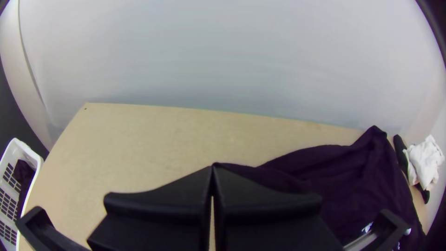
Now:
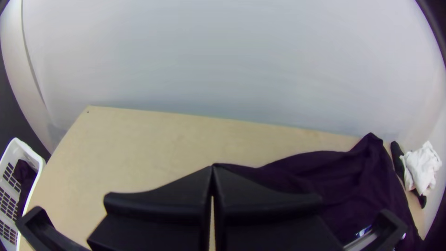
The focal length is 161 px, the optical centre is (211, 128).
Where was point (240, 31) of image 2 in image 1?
[238, 22]
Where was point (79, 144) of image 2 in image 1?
[77, 141]
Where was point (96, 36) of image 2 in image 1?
[92, 31]
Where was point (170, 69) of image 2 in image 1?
[168, 62]
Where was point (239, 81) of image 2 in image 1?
[238, 72]
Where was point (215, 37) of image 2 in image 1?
[212, 28]
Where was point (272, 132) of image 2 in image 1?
[273, 125]
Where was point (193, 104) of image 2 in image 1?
[192, 98]
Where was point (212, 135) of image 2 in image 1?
[211, 129]
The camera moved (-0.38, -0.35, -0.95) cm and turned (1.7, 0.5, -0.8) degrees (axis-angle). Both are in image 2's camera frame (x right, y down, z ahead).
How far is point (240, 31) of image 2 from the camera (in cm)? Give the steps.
In image 1: (238, 22)
Lens distortion: too large to triangulate
Depth ≈ 24.9 cm
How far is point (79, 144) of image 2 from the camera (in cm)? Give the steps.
In image 1: (77, 141)
Lens distortion: too large to triangulate
Depth ≈ 26.4 cm
